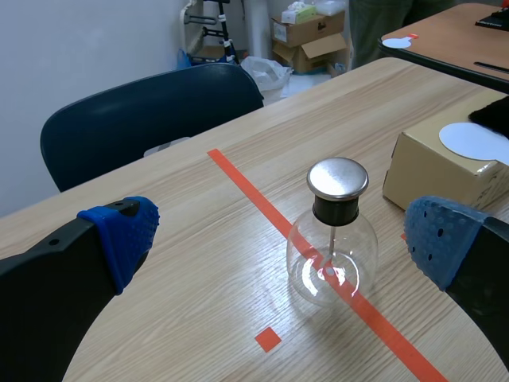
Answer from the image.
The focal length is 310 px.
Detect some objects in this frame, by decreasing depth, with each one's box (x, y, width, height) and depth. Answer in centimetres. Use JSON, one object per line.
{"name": "brown cardboard box", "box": [326, 60, 16, 18], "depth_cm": 227.0}
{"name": "brown cardboard box", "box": [193, 45, 32, 18], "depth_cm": 211.1}
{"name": "brown cardboard box", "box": [272, 12, 72, 36], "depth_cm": 209.5}
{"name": "white plastic bag", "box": [241, 56, 52, 36], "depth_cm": 207.7}
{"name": "brown cardboard box", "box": [273, 33, 73, 40], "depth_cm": 206.5}
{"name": "tissue box", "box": [281, 5, 36, 20], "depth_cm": 203.5}
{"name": "black tripod", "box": [185, 0, 54, 64], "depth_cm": 189.6}
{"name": "white paper disc", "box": [383, 37, 28, 12], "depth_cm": 79.4}
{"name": "dark blue chair", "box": [41, 64, 222, 127], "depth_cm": 56.1}
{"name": "brown cardboard box", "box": [383, 91, 126, 118], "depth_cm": 36.5}
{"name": "white paper disc", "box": [439, 123, 70, 43], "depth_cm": 34.8}
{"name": "glass bottle", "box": [287, 158, 91, 148], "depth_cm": 28.6}

